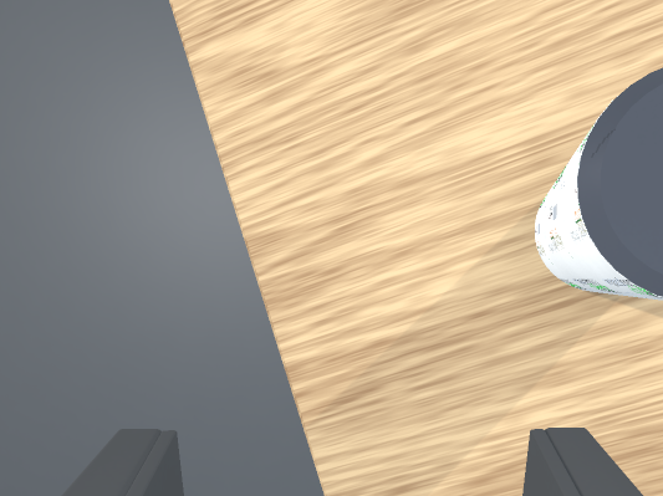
1. Need to align with pixel (551, 18): what's my horizontal and vertical correction in inches? A rough figure will do. Write numbers in words.
right by three inches; up by four inches
2. Quick check: pixel (376, 141) or pixel (588, 239), which is closer to the claw?
pixel (588, 239)
3. Along the viewing direction, how far away is pixel (551, 18) in inches? A rough figure will do. Write numbers in words.
ten inches
